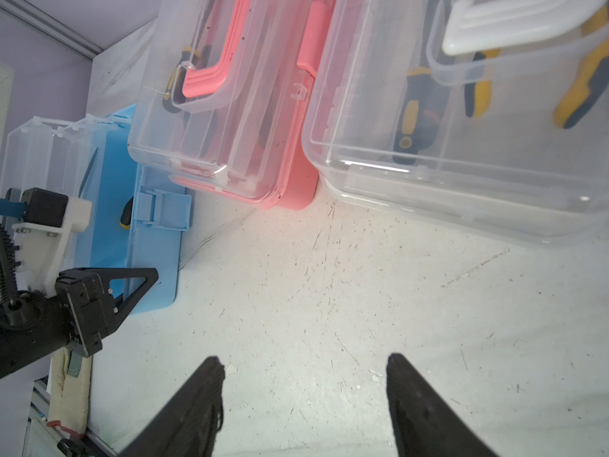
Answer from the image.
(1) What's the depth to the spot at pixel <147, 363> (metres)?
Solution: Approximately 0.386 metres.
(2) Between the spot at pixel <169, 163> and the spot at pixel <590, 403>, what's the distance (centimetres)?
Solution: About 34.6 centimetres.
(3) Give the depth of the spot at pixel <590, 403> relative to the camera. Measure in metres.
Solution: The camera is 0.171 metres from the spot at pixel <590, 403>.
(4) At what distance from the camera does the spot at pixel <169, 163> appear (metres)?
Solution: It's about 0.219 metres away.
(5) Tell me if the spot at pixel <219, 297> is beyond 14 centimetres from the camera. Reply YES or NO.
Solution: YES.
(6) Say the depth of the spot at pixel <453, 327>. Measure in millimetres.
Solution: Depth: 211 millimetres.
